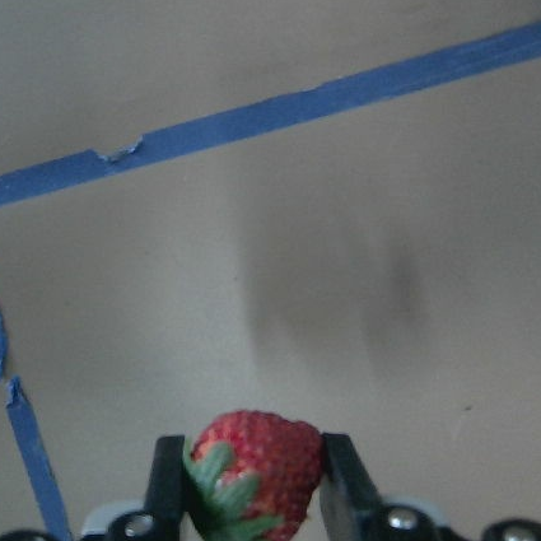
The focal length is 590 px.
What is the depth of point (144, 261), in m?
0.197
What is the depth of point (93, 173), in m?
0.193
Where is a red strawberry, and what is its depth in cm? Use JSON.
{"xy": [252, 463], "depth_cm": 12.6}
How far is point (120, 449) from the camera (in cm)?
21.1
